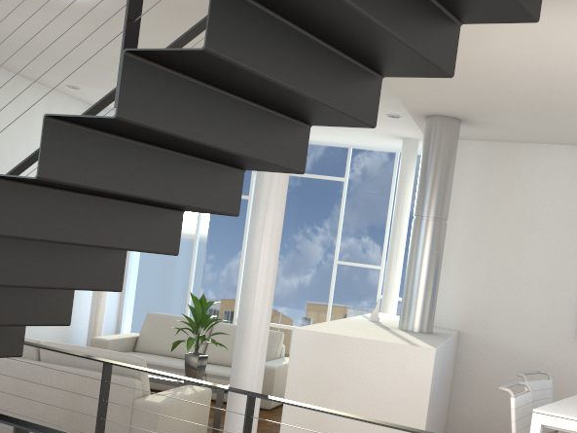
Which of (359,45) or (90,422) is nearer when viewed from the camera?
(359,45)

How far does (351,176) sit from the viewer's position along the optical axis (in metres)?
9.01

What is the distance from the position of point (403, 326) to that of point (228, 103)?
123 inches

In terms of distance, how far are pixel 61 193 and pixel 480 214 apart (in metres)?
3.96

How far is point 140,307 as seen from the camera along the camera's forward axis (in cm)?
951

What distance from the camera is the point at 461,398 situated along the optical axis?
5.99 meters

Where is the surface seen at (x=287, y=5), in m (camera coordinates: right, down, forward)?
(0.00, -0.52, 2.18)

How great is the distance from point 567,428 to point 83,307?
630 cm

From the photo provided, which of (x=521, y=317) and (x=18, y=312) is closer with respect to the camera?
(x=18, y=312)

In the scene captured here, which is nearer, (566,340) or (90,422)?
(90,422)

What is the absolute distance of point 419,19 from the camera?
244 cm

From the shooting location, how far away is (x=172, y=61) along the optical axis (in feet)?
7.29

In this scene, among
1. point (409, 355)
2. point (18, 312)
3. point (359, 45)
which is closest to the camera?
point (359, 45)

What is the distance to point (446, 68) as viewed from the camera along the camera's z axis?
2.64 meters

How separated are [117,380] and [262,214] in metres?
1.46

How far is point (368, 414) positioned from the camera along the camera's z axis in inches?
170

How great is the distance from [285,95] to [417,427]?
2.37 m

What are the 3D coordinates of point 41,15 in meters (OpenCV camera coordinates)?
(-1.42, -1.15, 5.15)

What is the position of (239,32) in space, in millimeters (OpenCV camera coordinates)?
(-117, -444, 2148)

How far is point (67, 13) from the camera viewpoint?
502 cm

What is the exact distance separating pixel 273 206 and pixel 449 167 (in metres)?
1.91

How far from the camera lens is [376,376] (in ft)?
14.2

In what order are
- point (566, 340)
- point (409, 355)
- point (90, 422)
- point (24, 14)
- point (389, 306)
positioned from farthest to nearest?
point (389, 306) > point (566, 340) > point (24, 14) > point (90, 422) > point (409, 355)
